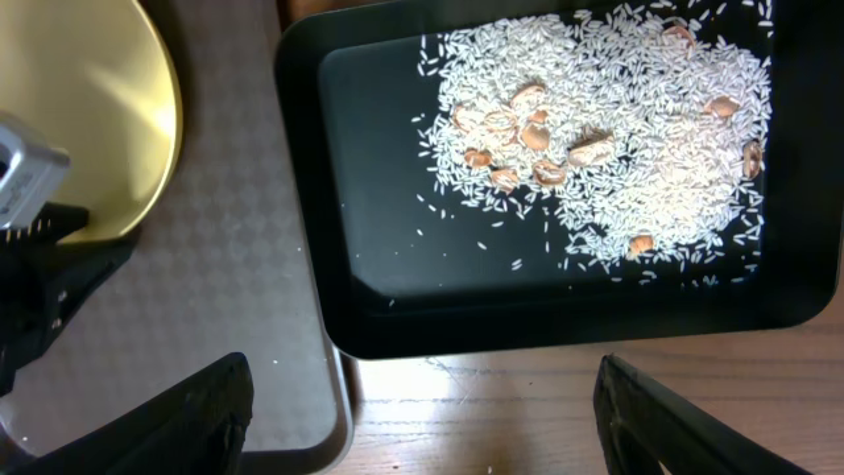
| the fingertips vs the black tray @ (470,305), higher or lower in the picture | Lower. |
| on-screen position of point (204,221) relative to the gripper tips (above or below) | Above. |
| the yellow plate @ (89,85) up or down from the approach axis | Up. |
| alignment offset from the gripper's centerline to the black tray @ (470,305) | 1 inch to the right, 3 inches down. |
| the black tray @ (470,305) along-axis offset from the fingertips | 6 inches. |
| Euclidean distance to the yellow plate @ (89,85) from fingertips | 12 inches. |
